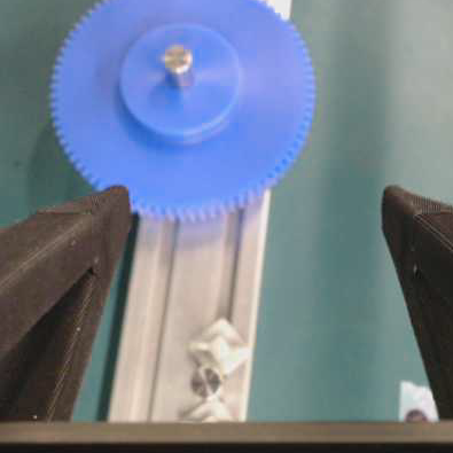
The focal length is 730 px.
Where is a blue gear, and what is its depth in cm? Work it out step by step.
Location: (197, 149)
Edge pixels: (71, 33), (293, 160)
Apparent size = √((293 - 71)² + (160 - 33)²) = 256 px
Real size ≈ 11.9 cm
Depth = focal length · real size / apparent size = 730 · 11.9 / 256 = 33.9 cm
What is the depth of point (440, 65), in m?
0.394
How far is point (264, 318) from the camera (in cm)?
33.3
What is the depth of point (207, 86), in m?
0.317
